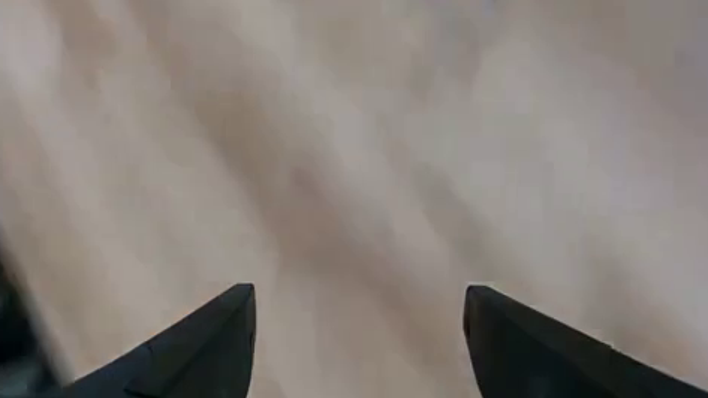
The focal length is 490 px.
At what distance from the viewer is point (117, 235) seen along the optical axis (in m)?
0.348

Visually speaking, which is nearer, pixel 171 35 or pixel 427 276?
pixel 427 276

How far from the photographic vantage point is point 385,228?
0.313 m

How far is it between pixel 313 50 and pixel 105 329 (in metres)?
0.254

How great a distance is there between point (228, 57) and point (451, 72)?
6.20 inches

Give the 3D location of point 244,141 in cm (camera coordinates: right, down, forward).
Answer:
(-7.8, -4.1, 33.8)

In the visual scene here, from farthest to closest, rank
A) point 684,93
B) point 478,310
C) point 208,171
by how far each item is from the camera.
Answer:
point 208,171 → point 684,93 → point 478,310

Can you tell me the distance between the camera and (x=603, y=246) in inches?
11.36

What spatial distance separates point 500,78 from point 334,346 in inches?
7.84

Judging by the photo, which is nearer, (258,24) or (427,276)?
(427,276)

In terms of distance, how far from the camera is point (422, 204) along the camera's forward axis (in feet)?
1.018

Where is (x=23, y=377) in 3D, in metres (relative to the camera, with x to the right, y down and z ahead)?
(-0.258, 0.139, 0.349)

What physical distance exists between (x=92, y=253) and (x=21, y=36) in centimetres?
19.8

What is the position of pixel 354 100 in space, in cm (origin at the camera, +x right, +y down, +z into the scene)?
(-0.1, -6.5, 32.7)

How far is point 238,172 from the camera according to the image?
1.103ft

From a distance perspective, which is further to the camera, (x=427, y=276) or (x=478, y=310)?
(x=427, y=276)

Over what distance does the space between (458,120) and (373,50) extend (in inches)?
2.93

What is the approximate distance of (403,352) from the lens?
11.87 inches

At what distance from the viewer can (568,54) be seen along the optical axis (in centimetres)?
30.5

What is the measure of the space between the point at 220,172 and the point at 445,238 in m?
0.161

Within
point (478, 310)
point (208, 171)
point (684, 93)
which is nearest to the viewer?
point (478, 310)

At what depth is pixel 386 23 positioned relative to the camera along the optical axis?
12.94 inches

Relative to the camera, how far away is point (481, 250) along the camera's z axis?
30.1 cm
